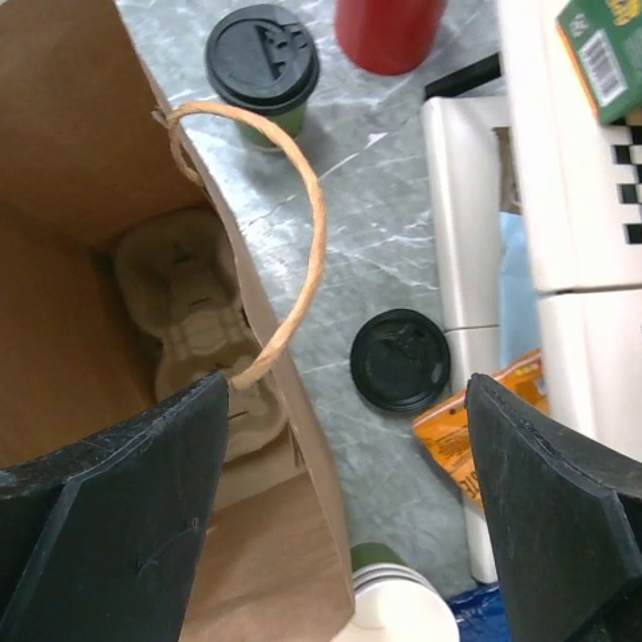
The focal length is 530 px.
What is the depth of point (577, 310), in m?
0.29
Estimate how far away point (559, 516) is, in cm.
7.7
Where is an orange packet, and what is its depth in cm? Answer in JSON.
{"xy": [440, 428], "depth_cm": 44.7}
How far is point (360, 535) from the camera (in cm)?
48.5
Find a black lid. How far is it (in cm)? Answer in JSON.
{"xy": [262, 60], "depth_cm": 40.8}
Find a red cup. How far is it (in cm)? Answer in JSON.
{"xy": [387, 36], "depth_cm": 48.5}
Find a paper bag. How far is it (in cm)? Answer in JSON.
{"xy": [51, 161], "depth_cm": 29.8}
